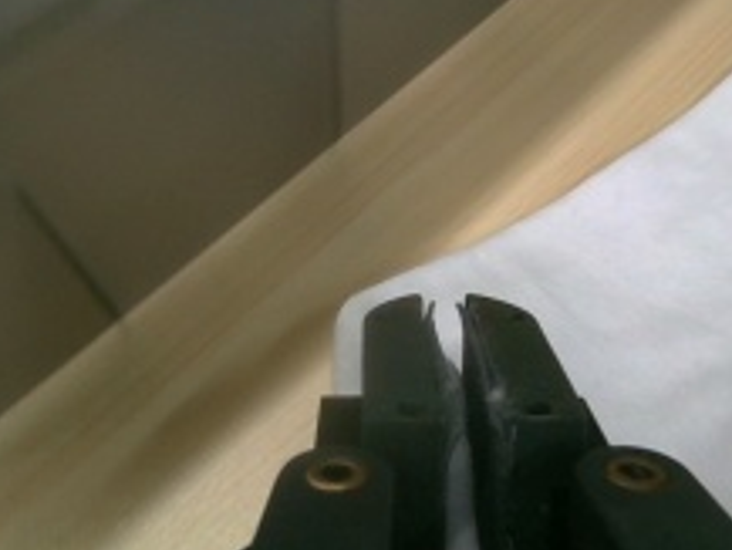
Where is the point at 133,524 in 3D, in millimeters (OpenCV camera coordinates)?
(-40, 43, 125)

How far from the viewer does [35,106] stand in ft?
0.294

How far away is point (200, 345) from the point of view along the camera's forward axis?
0.140 m

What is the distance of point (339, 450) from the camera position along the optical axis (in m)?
0.076

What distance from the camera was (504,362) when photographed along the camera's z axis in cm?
8.7

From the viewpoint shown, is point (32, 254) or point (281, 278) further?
point (281, 278)

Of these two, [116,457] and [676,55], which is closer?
[116,457]

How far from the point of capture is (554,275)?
0.480ft

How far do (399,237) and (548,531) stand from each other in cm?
8.3

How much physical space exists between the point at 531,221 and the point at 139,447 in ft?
0.291

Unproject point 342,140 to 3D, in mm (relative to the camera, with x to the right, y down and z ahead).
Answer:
(-5, -29, 162)

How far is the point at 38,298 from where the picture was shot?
11.7 centimetres

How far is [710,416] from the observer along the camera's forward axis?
0.433 ft

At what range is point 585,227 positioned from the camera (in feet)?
0.495

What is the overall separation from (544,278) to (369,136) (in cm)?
4.9

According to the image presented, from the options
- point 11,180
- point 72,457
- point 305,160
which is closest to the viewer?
point 11,180

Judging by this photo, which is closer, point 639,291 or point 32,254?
point 32,254

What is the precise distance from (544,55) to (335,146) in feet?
0.179

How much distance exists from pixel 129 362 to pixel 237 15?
0.068 meters

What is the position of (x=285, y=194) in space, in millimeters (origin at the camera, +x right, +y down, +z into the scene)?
(-17, -17, 155)

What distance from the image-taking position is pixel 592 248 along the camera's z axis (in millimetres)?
149

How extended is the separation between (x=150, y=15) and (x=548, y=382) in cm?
6.7

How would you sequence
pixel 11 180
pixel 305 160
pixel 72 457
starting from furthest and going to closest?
pixel 305 160 → pixel 72 457 → pixel 11 180
